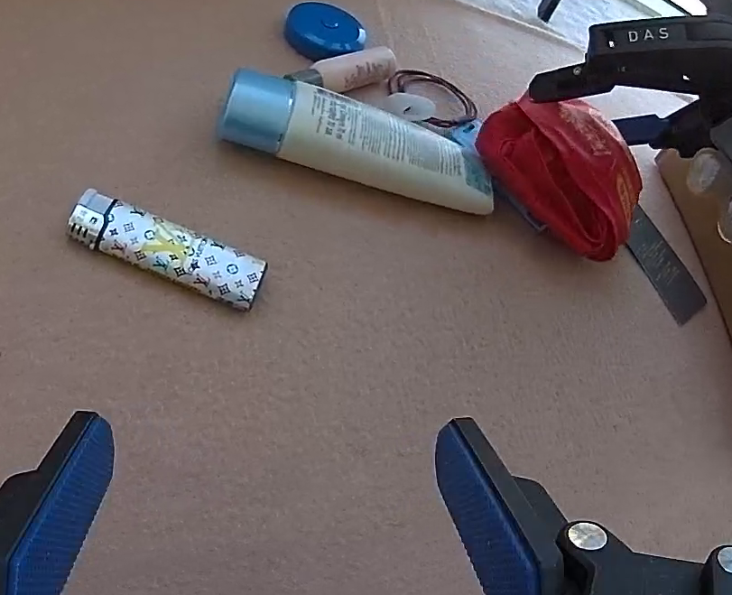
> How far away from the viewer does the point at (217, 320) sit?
Around 8.3 in
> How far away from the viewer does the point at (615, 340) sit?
Around 11.7 in
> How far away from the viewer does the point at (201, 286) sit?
Around 8.2 in
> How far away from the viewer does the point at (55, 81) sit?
Around 9.0 in
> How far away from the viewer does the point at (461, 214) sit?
Around 11.4 in
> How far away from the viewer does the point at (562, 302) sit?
Around 11.5 in
